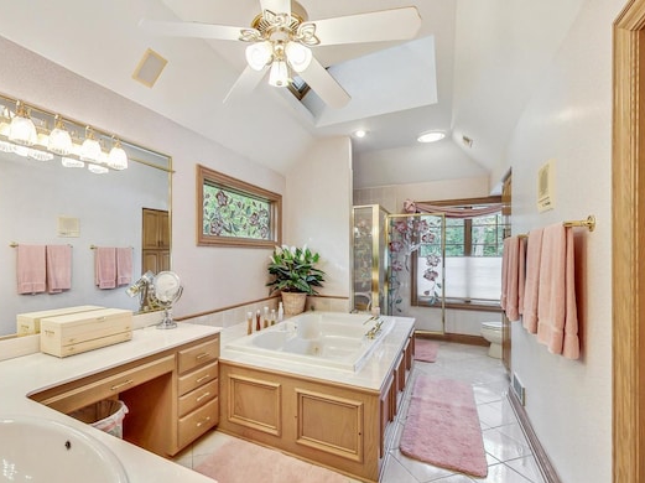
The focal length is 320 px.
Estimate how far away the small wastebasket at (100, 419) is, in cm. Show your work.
Edge pixels: (71, 414), (123, 437)
Actual span ≈ 33.2 cm
Span in the image = √((123 − 71)² + (437 − 414)²) = 57 px
Distance from the camera = focal length × actual span ÷ span in the image = 320 × 33.2 ÷ 57 = 186.4 cm
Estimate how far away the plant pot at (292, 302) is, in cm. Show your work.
Edge pixels: (281, 297), (307, 297)
Actual span ≈ 31.9 cm
Span in the image = 307 − 281 = 26 px
Distance from the camera = focal length × actual span ÷ span in the image = 320 × 31.9 ÷ 26 = 392.6 cm
